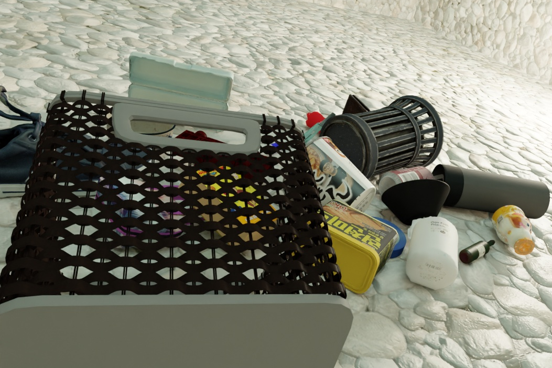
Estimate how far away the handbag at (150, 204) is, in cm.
69.6
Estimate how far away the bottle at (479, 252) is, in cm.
84.4
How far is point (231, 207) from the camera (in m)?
0.687
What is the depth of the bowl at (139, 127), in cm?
85.3
